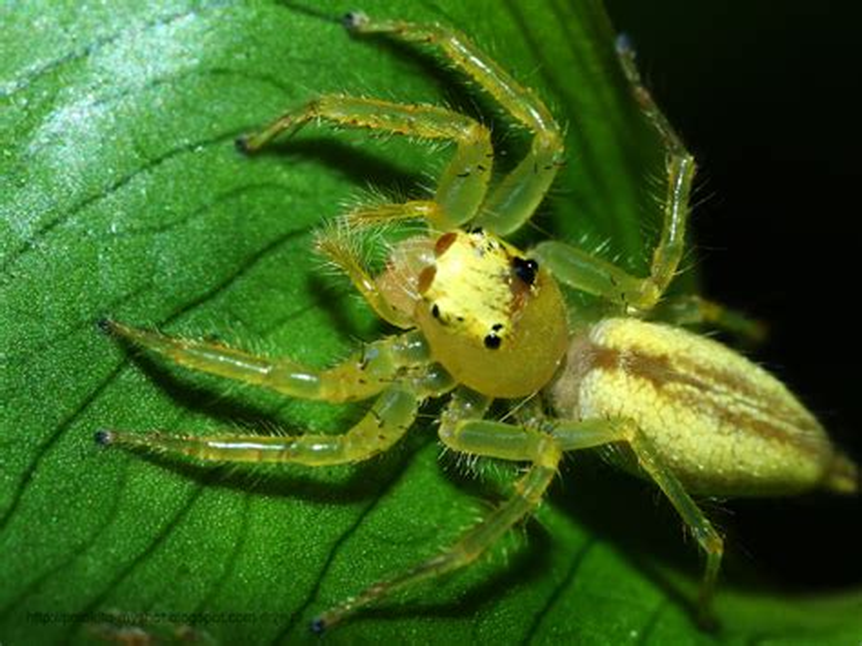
Prompt: Looking at the picture, what's the actual width of the jumping spider at pixel (522, 335), in meters? Answer in a sentence.
Response: The span of the jumping spider at pixel (522, 335) from edge to edge is 0.016 m.

